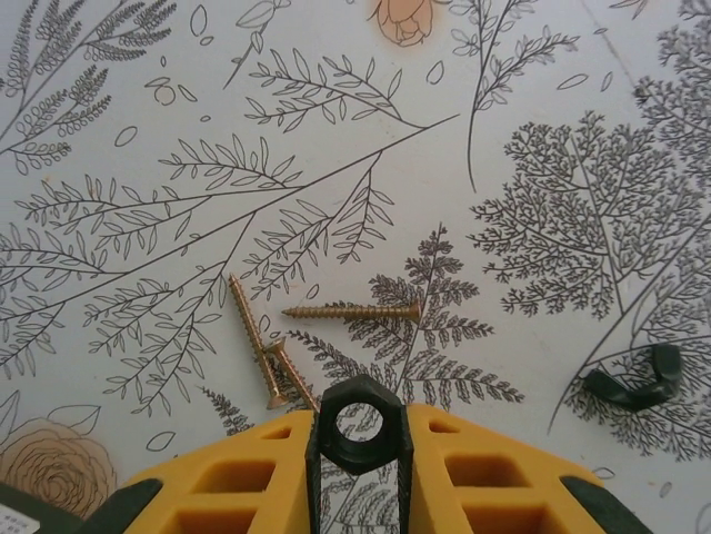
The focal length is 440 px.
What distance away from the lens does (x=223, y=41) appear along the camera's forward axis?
126 mm

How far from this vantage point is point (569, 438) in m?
0.125

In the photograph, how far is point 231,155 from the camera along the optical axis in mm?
127

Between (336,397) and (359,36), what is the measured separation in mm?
100

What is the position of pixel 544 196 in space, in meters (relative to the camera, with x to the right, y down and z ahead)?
(0.055, -0.020, 0.124)

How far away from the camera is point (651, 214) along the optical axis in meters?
0.124

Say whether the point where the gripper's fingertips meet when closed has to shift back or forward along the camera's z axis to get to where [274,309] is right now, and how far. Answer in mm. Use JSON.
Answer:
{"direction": "forward", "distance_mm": 33}

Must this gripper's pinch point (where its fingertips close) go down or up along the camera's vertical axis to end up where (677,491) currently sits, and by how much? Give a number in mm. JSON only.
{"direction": "down", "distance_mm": 29}

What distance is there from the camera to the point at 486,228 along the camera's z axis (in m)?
0.125

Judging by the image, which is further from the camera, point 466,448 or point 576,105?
point 576,105

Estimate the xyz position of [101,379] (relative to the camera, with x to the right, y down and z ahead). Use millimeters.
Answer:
(-74, 33, 128)

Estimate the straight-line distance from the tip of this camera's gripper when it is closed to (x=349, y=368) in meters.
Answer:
0.033

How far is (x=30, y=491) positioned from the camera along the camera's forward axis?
129mm

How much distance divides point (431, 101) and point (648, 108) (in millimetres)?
62

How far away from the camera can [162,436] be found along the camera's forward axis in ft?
0.419

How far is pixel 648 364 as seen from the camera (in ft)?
0.406

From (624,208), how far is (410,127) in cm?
6.5

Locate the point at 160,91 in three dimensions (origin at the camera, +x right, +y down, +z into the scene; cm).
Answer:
(-5.6, -5.1, 12.7)

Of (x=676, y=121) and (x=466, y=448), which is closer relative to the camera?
(x=466, y=448)

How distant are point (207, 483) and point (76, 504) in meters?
0.093

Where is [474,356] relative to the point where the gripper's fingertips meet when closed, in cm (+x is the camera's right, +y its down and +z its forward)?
(3.4, -0.9, 3.2)

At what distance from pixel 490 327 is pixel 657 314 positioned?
0.048 m

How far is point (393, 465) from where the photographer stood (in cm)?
12.6

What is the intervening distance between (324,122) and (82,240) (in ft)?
0.260

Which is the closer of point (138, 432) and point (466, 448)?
point (466, 448)
